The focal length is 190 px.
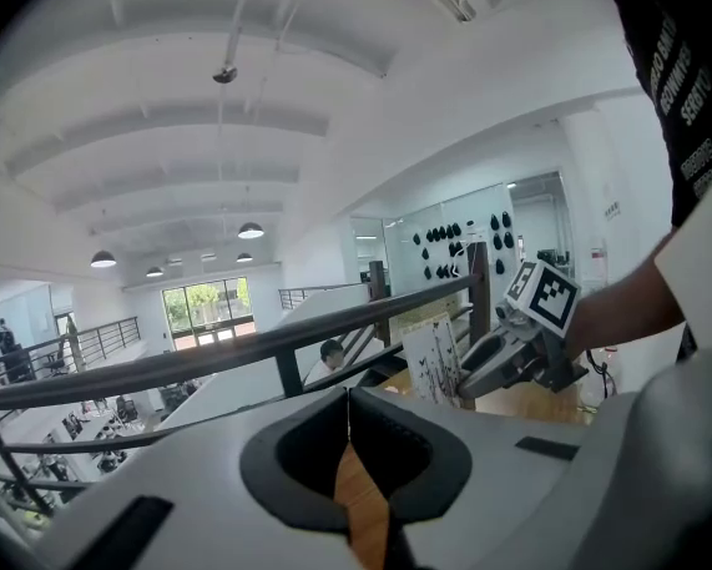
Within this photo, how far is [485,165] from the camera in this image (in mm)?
2268

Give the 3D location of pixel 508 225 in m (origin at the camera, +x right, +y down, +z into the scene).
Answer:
(2.513, -1.017, 2.613)

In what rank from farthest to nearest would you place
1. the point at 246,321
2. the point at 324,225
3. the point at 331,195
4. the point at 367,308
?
the point at 246,321 > the point at 324,225 > the point at 331,195 > the point at 367,308

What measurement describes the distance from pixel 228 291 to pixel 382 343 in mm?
5471

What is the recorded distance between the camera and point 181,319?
4.771 metres

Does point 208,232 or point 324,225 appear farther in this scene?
point 208,232

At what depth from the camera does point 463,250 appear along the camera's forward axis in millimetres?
3310

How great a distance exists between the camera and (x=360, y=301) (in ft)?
8.621

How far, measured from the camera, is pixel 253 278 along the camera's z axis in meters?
5.698

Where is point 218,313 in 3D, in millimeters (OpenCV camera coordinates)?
(-4595, 918, 5376)

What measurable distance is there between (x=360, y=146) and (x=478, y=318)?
100.21 inches

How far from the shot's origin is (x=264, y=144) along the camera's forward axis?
2.791m

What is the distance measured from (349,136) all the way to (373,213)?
1.829 metres

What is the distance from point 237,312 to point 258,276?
4.866 feet

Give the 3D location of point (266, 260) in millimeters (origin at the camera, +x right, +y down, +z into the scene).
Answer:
(-2998, -867, 5910)

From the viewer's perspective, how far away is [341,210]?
116.41 inches

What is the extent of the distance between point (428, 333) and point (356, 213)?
3917mm

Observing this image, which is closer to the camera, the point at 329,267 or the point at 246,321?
the point at 329,267

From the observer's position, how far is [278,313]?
6.236m

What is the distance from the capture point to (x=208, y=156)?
8.294ft

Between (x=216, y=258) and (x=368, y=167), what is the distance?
520.1 cm

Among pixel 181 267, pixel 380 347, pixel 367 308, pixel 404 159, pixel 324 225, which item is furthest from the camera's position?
pixel 181 267

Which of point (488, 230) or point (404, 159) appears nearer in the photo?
point (404, 159)
